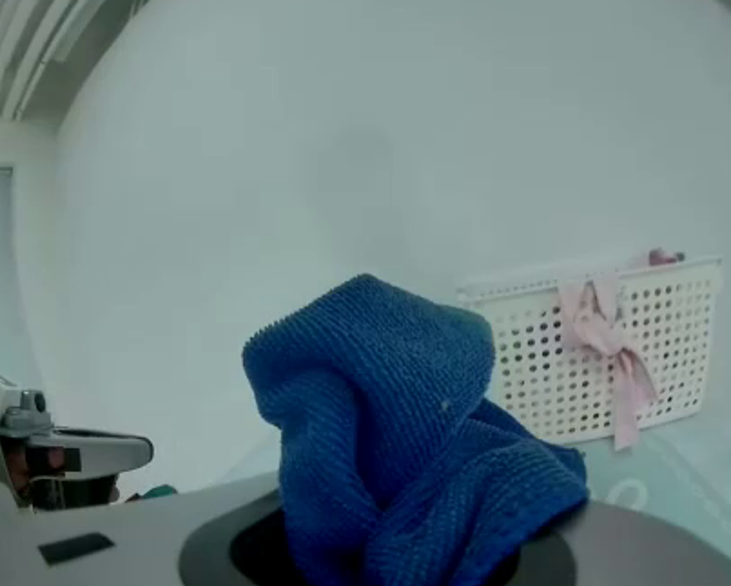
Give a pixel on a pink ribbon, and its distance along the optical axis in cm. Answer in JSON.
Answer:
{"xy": [597, 336], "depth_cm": 21.7}

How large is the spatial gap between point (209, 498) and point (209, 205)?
2.528 feet

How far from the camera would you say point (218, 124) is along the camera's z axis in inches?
26.26

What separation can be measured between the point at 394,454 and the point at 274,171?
2.277 ft

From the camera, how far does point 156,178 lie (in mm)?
742

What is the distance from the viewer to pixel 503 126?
0.450m

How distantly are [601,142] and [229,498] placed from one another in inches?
26.74

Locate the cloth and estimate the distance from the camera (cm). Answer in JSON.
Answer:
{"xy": [389, 436], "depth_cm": 6.4}

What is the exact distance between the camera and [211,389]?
66.3 centimetres

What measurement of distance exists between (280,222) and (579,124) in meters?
0.665

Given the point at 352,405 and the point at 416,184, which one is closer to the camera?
the point at 352,405

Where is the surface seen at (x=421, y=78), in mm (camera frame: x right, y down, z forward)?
(109, -440, 487)

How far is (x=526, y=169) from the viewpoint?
0.447m

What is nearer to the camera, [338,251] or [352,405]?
[352,405]

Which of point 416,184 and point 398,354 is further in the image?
point 416,184

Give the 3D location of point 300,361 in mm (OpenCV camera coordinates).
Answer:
(-18, 18, 71)

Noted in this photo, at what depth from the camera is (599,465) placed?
0.231 metres

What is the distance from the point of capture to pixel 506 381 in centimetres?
29.1

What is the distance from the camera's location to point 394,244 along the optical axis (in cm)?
55.3
